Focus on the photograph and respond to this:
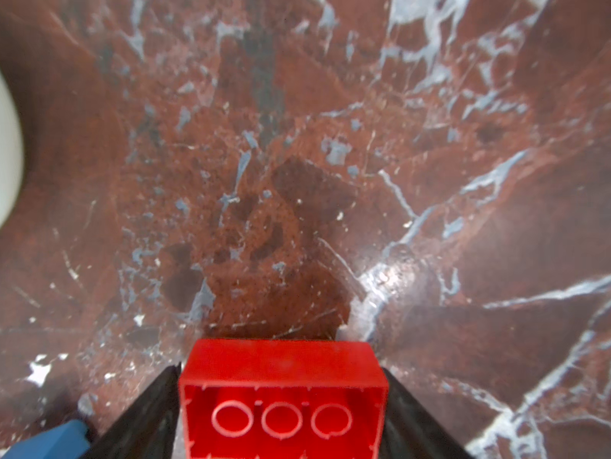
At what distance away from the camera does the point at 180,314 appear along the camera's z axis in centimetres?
9.3

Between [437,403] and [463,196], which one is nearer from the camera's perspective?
[463,196]

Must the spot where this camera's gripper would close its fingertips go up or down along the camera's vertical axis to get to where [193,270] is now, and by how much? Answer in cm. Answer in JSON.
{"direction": "up", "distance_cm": 3.7}

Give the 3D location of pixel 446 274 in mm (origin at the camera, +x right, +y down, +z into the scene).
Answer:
(50, 15, 101)

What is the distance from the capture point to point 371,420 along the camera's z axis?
85mm

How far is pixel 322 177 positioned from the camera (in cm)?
8.7

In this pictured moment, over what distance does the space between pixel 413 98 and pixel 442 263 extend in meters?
0.05

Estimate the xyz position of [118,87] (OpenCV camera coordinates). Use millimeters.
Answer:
(-58, -41, 73)

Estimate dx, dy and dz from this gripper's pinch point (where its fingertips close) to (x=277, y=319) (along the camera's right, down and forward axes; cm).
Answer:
(0.2, -1.9, 0.5)

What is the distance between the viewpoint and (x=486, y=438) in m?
0.12

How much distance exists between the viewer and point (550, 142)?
0.09 metres

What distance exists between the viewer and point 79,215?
3.16 inches

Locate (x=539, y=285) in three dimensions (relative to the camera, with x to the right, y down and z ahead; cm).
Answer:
(8.4, 1.9, 10.6)

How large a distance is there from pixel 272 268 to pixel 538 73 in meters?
0.10

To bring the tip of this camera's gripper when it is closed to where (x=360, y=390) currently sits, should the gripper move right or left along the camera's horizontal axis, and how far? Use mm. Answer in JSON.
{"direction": "right", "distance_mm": 31}

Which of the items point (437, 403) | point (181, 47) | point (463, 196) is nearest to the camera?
point (181, 47)

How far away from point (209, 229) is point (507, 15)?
107 mm

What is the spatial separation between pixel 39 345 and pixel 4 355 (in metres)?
0.02

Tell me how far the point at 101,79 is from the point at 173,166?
0.103 ft

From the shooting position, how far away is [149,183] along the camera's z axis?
0.265ft

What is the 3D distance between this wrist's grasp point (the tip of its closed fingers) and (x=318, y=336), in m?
0.02

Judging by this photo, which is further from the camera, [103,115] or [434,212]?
[434,212]

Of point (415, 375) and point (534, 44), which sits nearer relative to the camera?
point (534, 44)

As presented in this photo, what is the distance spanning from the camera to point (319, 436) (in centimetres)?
8.5

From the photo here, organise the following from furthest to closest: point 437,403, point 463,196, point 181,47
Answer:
point 437,403
point 463,196
point 181,47

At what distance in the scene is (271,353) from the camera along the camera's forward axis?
84 millimetres
